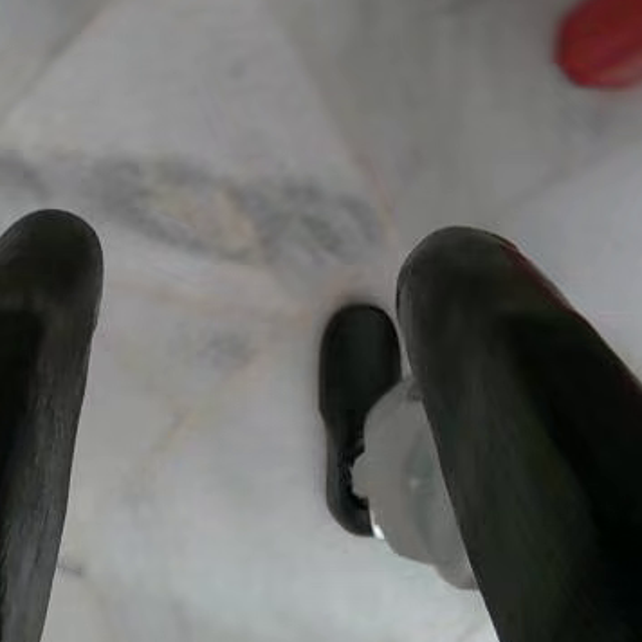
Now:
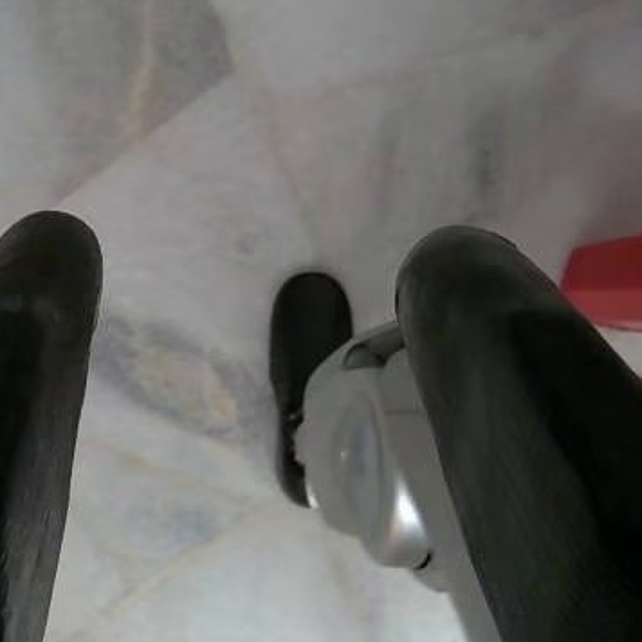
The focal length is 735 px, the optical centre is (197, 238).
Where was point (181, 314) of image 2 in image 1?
[187, 147]
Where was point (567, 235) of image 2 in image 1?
[553, 1]
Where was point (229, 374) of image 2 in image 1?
[242, 196]
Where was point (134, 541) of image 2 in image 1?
[175, 373]
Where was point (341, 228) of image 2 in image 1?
[330, 36]
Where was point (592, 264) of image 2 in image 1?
[581, 20]
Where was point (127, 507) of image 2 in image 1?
[163, 341]
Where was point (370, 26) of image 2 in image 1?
out of view
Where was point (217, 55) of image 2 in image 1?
out of view
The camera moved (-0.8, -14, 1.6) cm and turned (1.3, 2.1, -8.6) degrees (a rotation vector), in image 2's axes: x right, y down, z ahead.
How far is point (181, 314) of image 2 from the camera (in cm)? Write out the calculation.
In image 1: (187, 147)
Lens distortion: small
Corrected for the turn = (187, 147) rotated by (-1.3, -2.1, 8.6) degrees = (173, 161)
Disparity in y = 161 - 314 = -153 px
Pixels from centre = 161 - 238 = -77 px
Depth = (focal length * move down - pixels from centre * move ahead) / disparity = (735 * (-14) - (-77) * 1.6) / (-153) = (-10290 - (-123.2)) / (-153) = -10166.8 / (-153) = 66.4 cm
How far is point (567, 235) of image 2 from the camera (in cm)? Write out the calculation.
In image 1: (553, 1)
Lens distortion: small
Corrected for the turn = (553, 1) rotated by (-1.3, -2.1, 8.6) degrees = (548, 76)
Disparity in y = 76 - 235 = -159 px
Pixels from centre = 76 - 238 = -162 px
Depth = (focal length * move down - pixels from centre * move ahead) / disparity = (735 * (-14) - (-162) * 1.6) / (-159) = (-10290 - (-259.2)) / (-159) = -10030.8 / (-159) = 63.1 cm
